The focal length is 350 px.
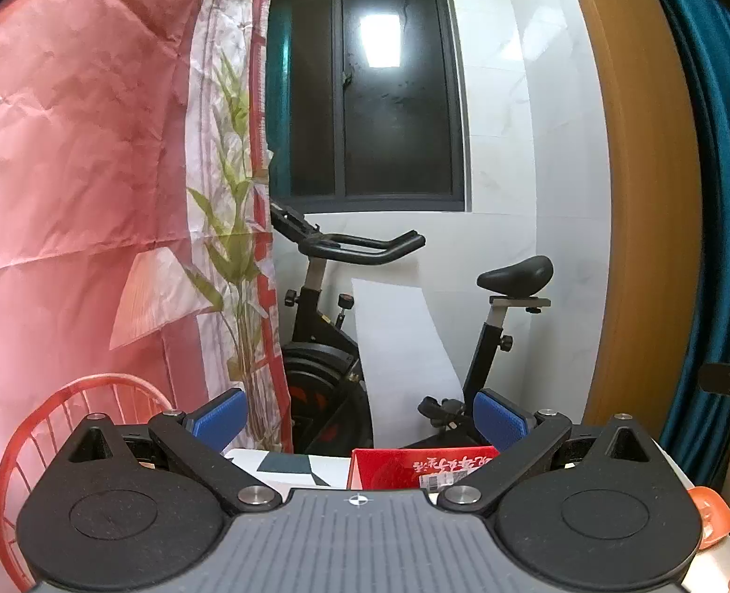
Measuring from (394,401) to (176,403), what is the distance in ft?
2.205

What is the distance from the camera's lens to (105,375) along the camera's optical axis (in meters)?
0.346

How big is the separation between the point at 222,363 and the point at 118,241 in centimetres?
36.7

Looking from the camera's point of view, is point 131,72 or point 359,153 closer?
point 131,72

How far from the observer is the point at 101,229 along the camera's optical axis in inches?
13.45

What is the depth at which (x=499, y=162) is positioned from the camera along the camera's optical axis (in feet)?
3.970

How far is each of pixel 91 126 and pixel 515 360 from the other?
1.515 metres

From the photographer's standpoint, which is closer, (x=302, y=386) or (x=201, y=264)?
(x=201, y=264)

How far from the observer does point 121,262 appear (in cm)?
38.6

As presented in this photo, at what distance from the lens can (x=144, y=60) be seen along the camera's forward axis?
357 millimetres

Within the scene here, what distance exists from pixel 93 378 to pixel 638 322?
1083 mm

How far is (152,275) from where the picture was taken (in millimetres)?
454

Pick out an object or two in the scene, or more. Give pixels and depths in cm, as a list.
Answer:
- red box (416, 469): 49.5 cm

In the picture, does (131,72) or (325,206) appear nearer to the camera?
(131,72)

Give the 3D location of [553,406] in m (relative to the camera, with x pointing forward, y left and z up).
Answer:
(1.051, -0.657, -0.376)

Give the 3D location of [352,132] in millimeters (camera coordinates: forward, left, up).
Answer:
(1388, 50, 700)

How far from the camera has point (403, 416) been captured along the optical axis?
1017mm

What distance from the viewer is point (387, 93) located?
1340mm
